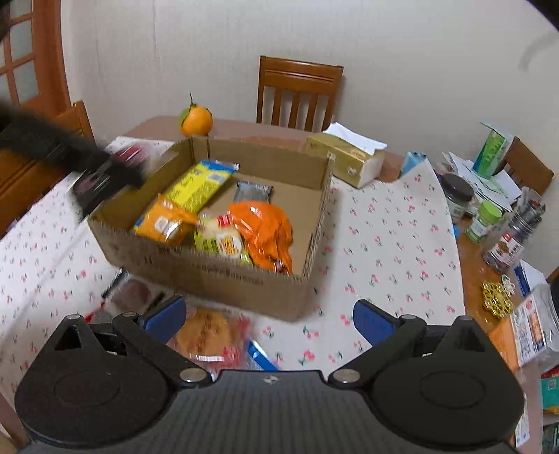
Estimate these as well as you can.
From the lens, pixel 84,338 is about 6.3 cm away.
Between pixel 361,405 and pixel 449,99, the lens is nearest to pixel 361,405.
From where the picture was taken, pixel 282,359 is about 23.7 cm away.
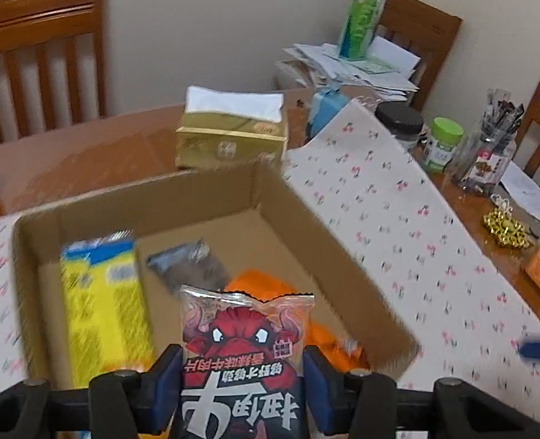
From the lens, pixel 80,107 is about 108.1 cm away.
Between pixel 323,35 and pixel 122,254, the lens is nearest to pixel 122,254.
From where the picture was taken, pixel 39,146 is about 51.6 cm away.
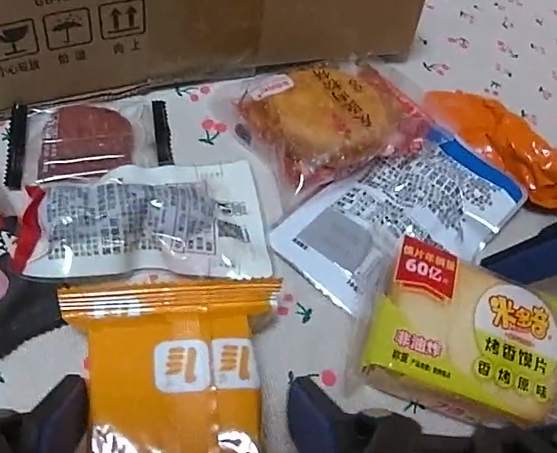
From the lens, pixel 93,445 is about 13.1 cm away.
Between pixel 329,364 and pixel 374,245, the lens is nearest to pixel 329,364.
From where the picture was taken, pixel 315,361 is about 18.7 cm away.
